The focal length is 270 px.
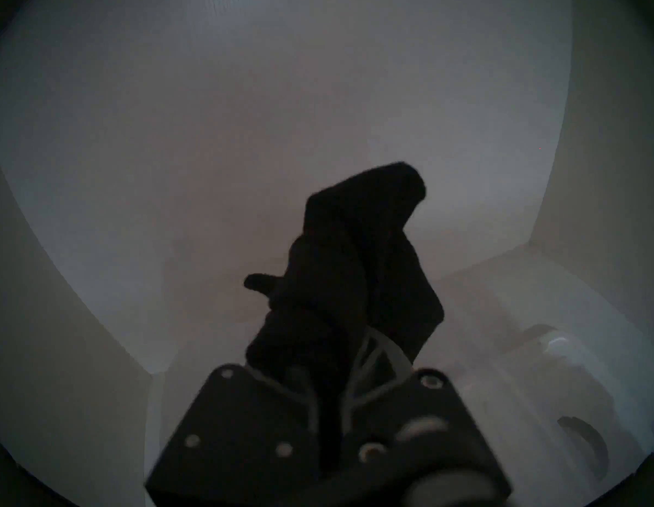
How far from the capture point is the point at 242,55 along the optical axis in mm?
260

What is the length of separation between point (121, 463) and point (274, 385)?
45.2cm

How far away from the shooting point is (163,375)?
1.606 ft

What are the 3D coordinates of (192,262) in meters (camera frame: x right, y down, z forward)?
(-0.198, 0.013, 0.382)

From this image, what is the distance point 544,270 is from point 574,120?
352 millimetres

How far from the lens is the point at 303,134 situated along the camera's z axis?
13.04 inches

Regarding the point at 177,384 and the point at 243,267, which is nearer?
the point at 243,267

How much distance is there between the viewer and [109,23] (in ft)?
0.624

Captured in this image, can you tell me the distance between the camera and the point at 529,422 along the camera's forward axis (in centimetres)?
33.4

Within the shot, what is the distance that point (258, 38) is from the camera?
0.834 feet

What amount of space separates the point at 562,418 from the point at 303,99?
586mm

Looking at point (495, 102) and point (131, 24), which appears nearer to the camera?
point (131, 24)

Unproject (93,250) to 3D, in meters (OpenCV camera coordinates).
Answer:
(-0.316, -0.003, 0.317)

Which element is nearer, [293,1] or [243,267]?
[293,1]

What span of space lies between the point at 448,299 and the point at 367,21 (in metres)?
0.521

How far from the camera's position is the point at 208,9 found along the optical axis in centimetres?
22.1

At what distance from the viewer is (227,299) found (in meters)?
0.444

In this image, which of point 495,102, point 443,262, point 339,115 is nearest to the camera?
point 339,115

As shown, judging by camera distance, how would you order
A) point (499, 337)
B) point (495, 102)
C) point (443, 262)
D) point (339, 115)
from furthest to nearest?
point (443, 262), point (499, 337), point (495, 102), point (339, 115)

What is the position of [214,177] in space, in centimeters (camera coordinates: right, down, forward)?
(-14.2, -9.6, 32.6)

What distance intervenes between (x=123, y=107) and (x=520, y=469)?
2.187ft

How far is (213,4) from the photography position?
220 mm

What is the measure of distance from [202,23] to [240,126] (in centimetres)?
11.7
